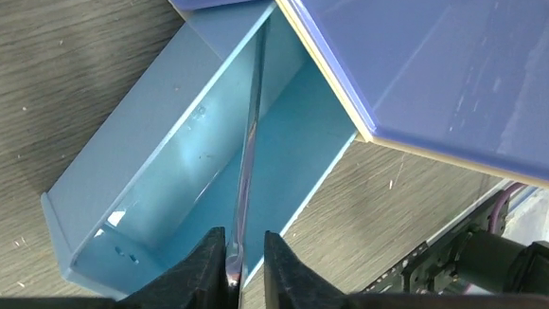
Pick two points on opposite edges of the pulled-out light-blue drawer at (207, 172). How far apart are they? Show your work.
Actual size ≈ 9.5 cm
Edges: (122, 101), (278, 231)
Apparent size = √((278 − 122)² + (231 − 101)²) = 203 px
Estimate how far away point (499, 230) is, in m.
0.480
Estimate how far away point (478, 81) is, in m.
0.101
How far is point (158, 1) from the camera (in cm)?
17.6
